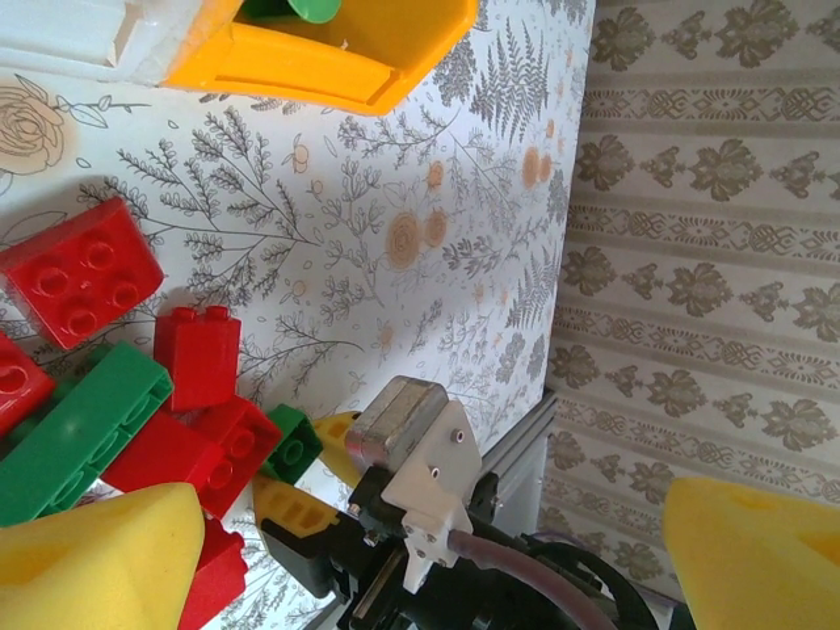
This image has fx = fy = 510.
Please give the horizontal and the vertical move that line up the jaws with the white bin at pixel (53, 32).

left by 9.9 cm; up by 8.1 cm

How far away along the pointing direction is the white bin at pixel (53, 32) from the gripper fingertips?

approx. 8.2 cm

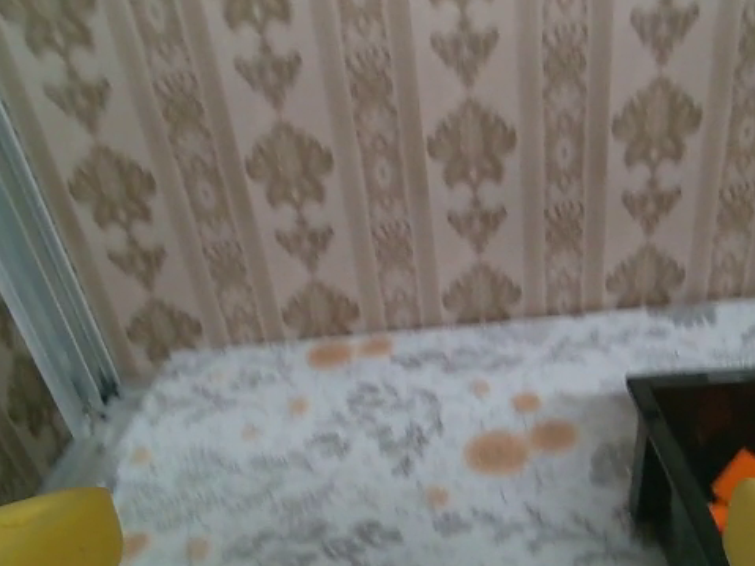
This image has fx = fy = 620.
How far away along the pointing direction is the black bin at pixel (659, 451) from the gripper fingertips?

approx. 15.6 cm

